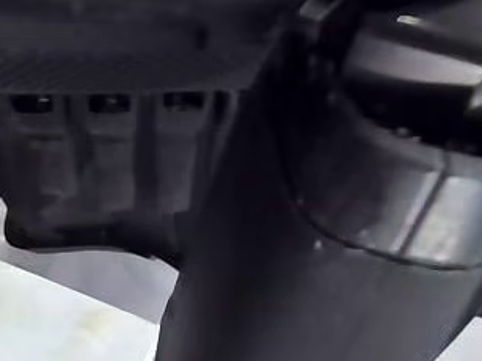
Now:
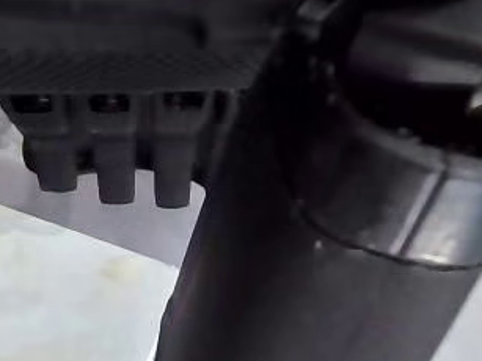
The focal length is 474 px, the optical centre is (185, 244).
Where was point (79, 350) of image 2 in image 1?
out of view
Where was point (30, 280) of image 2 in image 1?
[7, 325]
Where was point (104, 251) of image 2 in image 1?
[84, 304]
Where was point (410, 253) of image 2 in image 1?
on the gripper
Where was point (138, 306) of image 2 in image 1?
[115, 358]
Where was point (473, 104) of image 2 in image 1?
on the gripper
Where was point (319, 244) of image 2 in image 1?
on the gripper
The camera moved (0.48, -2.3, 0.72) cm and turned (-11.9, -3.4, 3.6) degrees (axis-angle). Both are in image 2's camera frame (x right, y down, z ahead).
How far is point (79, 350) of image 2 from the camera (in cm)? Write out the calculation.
Same point in image 1: out of view, so can't triangulate
Depth by eye ≈ 21.9 cm
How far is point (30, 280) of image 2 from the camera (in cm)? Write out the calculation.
Same point in image 1: (7, 325)
Lens distortion: small
With the camera's turn undone = (7, 325) rotated by (11.9, 3.4, -3.6) degrees = (43, 235)
Parallax in y = 235 − 280 = -45 px
Pixels from centre = 235 − 244 = -9 px
Depth = (focal length × move down − pixels from centre × move ahead) / parallax = (474 × (-2.3) − (-9) × 0.72) / (-45) = (-1090.2 − (-6.48)) / (-45) = -1083.72 / (-45) = 24.1 cm
